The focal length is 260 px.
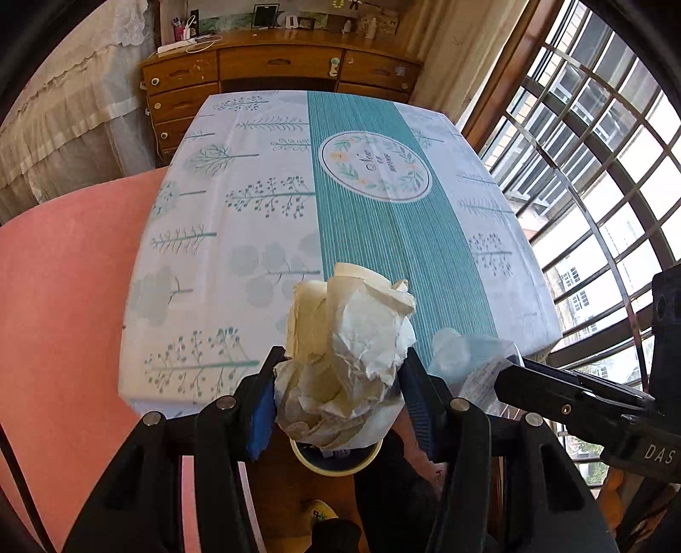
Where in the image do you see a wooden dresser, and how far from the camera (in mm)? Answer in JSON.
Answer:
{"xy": [277, 72], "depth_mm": 752}

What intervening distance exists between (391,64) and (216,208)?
0.997m

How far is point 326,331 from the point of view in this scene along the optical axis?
0.316 feet

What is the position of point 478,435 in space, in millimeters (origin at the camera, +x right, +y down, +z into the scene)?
(41, 44, 61)

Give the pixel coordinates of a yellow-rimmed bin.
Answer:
[336,466]

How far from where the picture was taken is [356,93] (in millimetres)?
896

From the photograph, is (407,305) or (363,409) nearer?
(363,409)

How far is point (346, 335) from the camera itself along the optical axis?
9.2 centimetres

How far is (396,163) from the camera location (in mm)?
423

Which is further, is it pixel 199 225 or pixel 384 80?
pixel 384 80

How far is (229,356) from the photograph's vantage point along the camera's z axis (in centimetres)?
24.1

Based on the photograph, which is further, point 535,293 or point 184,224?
point 535,293

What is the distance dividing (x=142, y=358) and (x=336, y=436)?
0.792ft

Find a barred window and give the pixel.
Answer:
(596,169)

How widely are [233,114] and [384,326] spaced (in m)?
0.549

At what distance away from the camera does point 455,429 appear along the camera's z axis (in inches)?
2.72

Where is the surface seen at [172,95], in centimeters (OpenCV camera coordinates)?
(-68.7, -79.1, 69.4)

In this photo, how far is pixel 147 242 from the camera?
27.4 centimetres

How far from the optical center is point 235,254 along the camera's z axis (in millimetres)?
291

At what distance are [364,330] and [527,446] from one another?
0.071m
